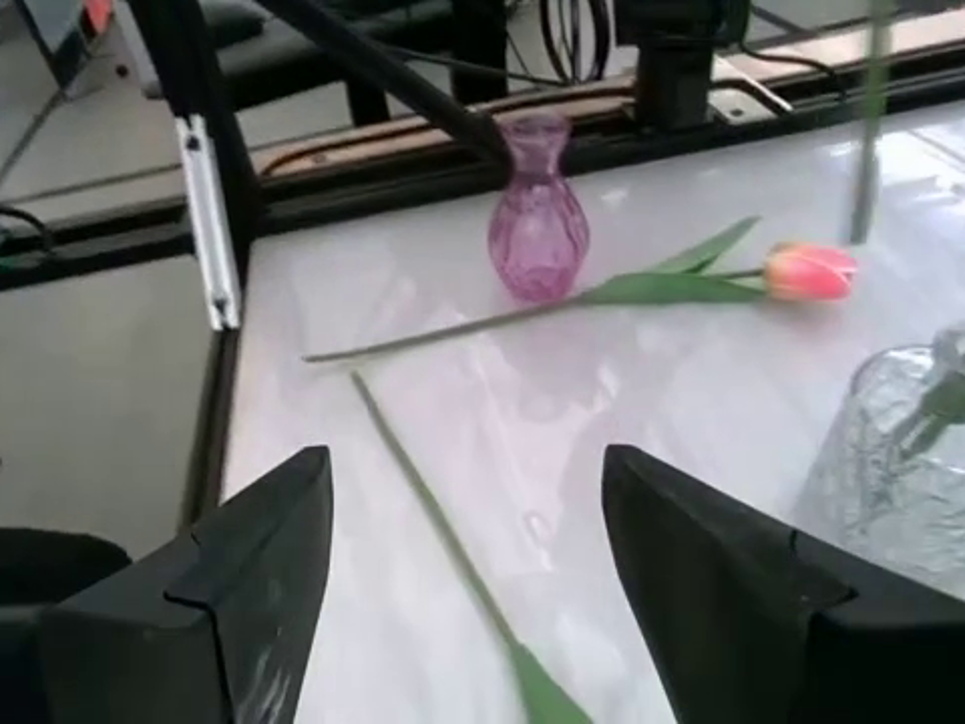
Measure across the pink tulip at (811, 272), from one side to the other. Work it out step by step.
True size ≈ 3.2 cm
Opposite edges: (811, 244), (811, 300)
Size in the image = 300 − 244 = 56 px
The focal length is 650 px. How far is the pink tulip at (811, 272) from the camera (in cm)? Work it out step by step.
Depth = focal length × true size ÷ size in the image = 650 × 3.2 ÷ 56 = 37.1 cm
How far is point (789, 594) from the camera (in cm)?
6.1
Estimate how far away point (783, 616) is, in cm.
6.2
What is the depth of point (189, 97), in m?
0.448
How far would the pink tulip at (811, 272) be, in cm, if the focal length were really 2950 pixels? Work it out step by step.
Depth = focal length × true size ÷ size in the image = 2950 × 3.2 ÷ 56 = 168.6 cm
